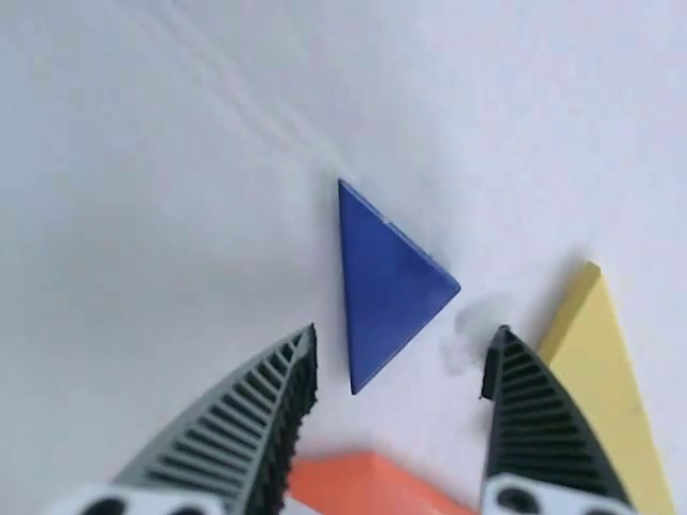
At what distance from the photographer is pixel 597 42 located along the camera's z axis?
0.445 feet

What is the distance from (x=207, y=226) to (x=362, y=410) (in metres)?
0.079

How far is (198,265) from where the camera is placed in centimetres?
15.1

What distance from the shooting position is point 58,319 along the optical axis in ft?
0.511

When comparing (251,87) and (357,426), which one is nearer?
(251,87)

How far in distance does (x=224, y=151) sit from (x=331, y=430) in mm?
97

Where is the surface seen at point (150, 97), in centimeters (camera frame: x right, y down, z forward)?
(-5.6, -4.7, 14.0)

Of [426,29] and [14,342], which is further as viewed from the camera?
[14,342]

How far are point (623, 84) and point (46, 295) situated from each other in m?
0.185

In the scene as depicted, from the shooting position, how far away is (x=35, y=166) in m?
0.145

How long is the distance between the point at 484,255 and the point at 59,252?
0.132 metres

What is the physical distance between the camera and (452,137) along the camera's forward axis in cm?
14.2

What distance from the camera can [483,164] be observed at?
0.472 feet

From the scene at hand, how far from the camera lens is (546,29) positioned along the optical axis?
0.443 feet

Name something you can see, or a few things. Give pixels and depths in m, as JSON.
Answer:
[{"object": "white bench", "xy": [161, 161], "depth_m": 0.144}]

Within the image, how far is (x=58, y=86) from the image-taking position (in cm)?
14.0

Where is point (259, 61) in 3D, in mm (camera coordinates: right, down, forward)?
(-24, -56, 138)
